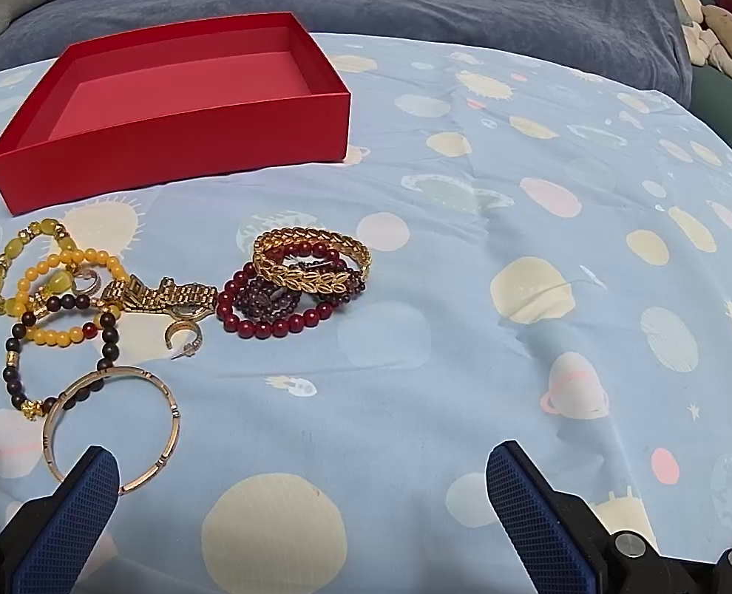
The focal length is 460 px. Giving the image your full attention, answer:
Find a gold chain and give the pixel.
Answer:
(161, 295)

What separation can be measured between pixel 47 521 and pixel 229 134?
0.244 metres

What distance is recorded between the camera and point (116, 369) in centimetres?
17.8

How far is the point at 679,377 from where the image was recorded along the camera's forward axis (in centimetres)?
21.2

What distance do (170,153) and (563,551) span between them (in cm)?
27.8

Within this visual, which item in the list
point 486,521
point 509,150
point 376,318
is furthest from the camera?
point 509,150

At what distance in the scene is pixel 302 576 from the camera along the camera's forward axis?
0.136m

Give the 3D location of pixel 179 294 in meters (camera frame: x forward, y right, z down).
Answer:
(0.207, -0.089, -0.002)

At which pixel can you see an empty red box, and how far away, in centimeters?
(183, 153), 25.9 centimeters

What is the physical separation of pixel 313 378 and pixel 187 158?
0.548ft

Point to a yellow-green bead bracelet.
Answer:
[1,269]

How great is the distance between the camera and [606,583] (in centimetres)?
6.2

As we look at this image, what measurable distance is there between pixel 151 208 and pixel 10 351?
0.122 meters

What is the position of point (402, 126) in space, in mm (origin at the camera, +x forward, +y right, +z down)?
(346, 32, -135)

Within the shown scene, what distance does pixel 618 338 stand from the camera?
224 mm

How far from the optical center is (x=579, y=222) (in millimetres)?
289

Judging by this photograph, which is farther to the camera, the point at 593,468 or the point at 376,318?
the point at 376,318

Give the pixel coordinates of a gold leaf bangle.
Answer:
[309, 264]

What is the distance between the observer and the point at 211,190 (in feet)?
0.885

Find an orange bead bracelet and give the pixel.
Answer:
(58,338)

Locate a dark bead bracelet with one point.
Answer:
(11,371)

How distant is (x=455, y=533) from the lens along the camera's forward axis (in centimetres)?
15.1

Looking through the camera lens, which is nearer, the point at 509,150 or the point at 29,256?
the point at 29,256
